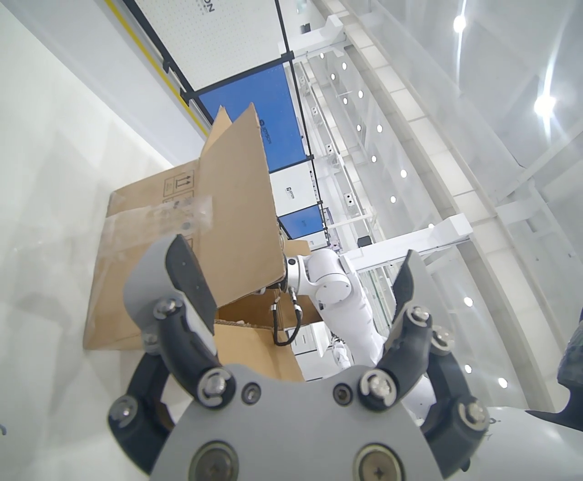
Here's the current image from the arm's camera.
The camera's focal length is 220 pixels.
The surface at (216, 428) and the surface at (519, 161): which is further from the camera? Answer in a sentence.
Answer:
Of the surface at (216, 428) and the surface at (519, 161), the one with the larger depth is the surface at (519, 161).
Camera distance of the surface at (435, 232)? Answer in a sentence.
Answer:
The image puts the surface at (435, 232) at a depth of 14.6 ft.
What's the depth of the surface at (465, 181) in this frame? Answer in a sentence.
Answer:
From where the picture was taken, the surface at (465, 181) is about 14.2 ft away.
which one closer to camera, the surface at (107, 70) or the surface at (107, 363)? Answer in a sentence.
Answer:
Between the surface at (107, 70) and the surface at (107, 363), the one more in the foreground is the surface at (107, 363).
What's the depth to the surface at (89, 307)? Answer in a sentence.
Answer:
The surface at (89, 307) lies at roughly 0.8 ft from the camera.
How far is it from the surface at (519, 161) over to the surface at (89, 307)? Answer in a sentence.
Answer:
In the real scene, the surface at (519, 161) and the surface at (89, 307) are separated by 17.4 ft, point to point.
